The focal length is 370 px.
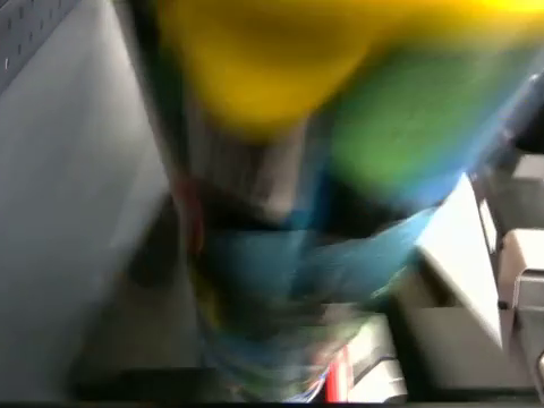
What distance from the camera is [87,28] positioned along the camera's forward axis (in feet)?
1.383

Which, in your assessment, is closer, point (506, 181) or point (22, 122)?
point (22, 122)

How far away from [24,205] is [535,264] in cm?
47.3

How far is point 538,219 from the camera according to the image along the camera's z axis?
43.0 centimetres

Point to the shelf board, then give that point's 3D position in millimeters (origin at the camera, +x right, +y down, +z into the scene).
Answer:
(6, 272), at (-181, 47, 235)

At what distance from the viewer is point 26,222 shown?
26.3cm

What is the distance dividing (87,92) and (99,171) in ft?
0.390

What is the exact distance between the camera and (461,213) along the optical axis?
0.473 m

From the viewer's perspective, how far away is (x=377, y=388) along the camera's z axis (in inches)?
8.38

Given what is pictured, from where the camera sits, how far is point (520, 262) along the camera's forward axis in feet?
1.291

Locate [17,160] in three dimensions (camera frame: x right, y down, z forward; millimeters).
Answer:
(-219, -38, 300)

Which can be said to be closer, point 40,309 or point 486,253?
point 40,309

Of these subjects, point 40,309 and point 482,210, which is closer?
point 40,309

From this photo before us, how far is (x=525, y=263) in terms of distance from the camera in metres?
0.388

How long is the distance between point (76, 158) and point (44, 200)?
5.1 centimetres

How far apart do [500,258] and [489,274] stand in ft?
0.078

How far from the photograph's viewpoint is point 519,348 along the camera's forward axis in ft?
1.238

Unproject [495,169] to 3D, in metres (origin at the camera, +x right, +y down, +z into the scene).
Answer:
(0.275, -0.043, 0.479)
